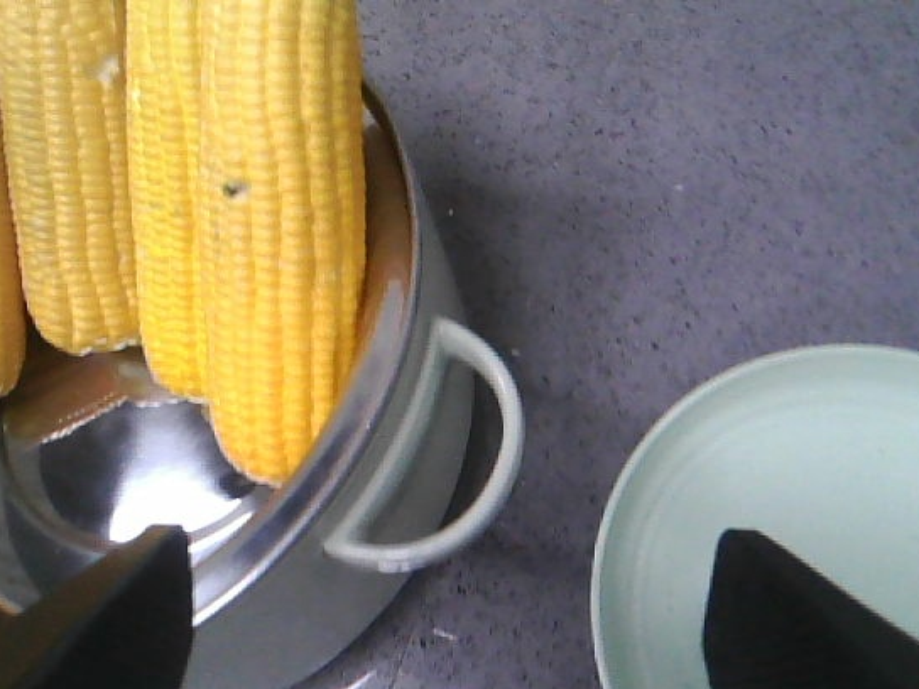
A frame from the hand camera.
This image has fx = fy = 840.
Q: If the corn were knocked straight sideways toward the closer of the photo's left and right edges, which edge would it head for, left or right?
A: left
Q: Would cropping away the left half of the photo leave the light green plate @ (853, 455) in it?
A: yes
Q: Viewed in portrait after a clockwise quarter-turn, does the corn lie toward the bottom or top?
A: top
